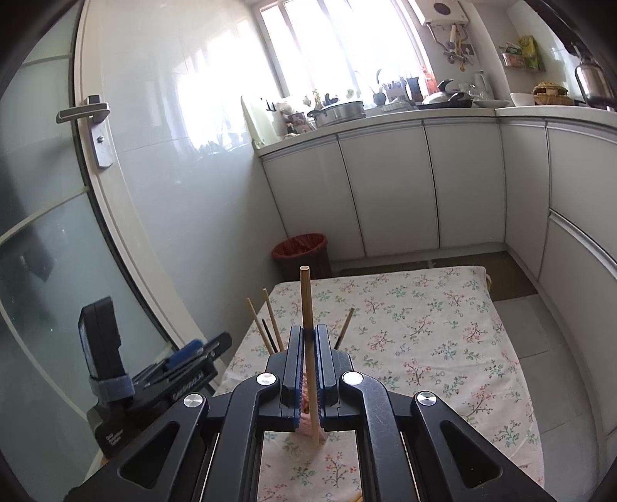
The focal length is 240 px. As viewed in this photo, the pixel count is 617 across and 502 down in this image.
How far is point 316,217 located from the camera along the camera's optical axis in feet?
3.871

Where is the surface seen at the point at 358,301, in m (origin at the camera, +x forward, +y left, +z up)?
(0.581, -0.123, -0.075)

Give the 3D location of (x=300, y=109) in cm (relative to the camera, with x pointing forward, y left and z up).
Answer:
(136.3, 6.4, 112.0)

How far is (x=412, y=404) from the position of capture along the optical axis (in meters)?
0.065

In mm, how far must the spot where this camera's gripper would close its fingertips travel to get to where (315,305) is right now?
491

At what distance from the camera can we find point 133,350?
0.346 metres

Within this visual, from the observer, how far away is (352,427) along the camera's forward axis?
0.066 m

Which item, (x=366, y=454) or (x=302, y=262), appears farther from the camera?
(x=302, y=262)

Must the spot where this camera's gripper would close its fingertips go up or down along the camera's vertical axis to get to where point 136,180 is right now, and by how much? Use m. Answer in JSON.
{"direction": "up", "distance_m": 0.272}

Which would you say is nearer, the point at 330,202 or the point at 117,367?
the point at 117,367

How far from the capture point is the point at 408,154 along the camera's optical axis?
89.4 cm

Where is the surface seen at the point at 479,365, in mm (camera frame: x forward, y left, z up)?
(320, -303, -168)

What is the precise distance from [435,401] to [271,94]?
67.69 inches

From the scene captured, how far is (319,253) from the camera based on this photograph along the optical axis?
1003 millimetres

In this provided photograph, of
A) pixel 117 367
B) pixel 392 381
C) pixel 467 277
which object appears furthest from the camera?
pixel 467 277

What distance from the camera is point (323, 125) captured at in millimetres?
949

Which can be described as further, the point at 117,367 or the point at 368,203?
the point at 368,203

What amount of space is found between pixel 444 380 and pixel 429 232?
898 mm

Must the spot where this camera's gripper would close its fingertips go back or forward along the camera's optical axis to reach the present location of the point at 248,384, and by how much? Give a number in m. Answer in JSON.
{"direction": "back", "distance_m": 0.055}

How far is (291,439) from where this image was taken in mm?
324

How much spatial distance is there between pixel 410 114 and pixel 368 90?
69.8cm

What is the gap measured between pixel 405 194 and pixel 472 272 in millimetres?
585

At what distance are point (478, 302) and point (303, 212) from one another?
3.050ft

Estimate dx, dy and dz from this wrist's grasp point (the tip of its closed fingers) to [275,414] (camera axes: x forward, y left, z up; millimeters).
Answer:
(-64, 12, -9)

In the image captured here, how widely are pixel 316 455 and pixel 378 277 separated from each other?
18.67 inches

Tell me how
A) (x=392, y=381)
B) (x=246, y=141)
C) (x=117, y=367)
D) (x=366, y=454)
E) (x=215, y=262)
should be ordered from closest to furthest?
(x=366, y=454), (x=117, y=367), (x=392, y=381), (x=215, y=262), (x=246, y=141)

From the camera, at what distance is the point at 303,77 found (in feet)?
4.218
